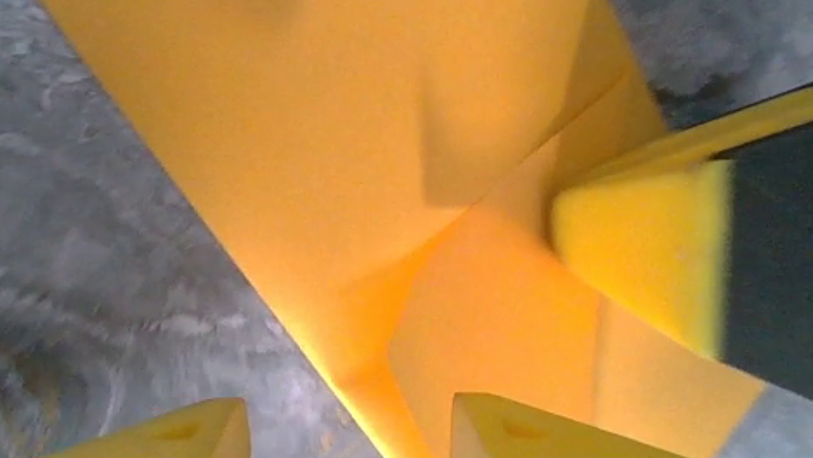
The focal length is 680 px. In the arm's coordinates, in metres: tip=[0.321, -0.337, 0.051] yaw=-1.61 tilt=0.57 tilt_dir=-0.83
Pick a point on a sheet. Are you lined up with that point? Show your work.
Sheet: at (295, 19)
Spot straight below the gripper: (267, 358)
Offset right in the image: about 0.006 m
Offset up in the image: about 0.061 m
Image right, in the arm's axes = (cos(yaw), sin(yaw)) = (cos(-1.61), sin(-1.61)) = (-0.039, -0.999)
Image up, in the arm's axes = (-sin(yaw), cos(yaw)) = (0.999, -0.039)
Move = offset right * image right + offset up * image up = 0.006 * (-0.039, -0.999) + 0.061 * (0.999, -0.039) = (0.061, -0.008) m
Target = tip + move = (0.321, -0.337) + (0.061, -0.008) = (0.382, -0.345) m
Length of the move = sqrt(0.061^2 + (-0.008)^2) = 0.062 m
Lined up (within 0.02 m)? 0.062 >= 0.02, so no
